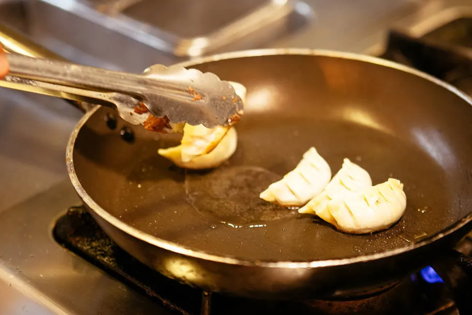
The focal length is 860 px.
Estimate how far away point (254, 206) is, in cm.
70.7
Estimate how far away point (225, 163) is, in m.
0.761
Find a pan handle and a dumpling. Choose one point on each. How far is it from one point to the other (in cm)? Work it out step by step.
Pan handle: pixel (26, 48), depth ≈ 71.5 cm
Dumpling: pixel (368, 209), depth ≈ 65.6 cm
Difference across the image ≈ 30.3 cm
Depth difference = 71.5 − 65.6 = 5.9 cm
Total distance = √(difference across the image² + depth difference²) = √(30.3² + 5.9²) = 30.9 cm
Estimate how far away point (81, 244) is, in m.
0.710
